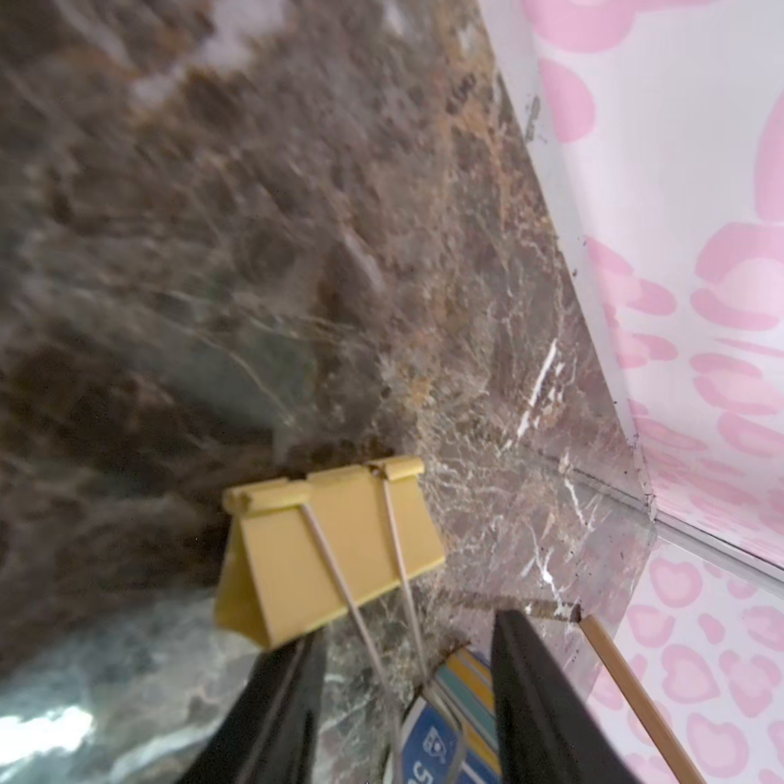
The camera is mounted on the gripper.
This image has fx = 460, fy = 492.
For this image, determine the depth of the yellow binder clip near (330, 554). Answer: 3.6 inches
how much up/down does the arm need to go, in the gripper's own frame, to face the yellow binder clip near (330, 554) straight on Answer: up 0.7 inches
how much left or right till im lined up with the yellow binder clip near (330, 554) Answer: left 0.6 inches
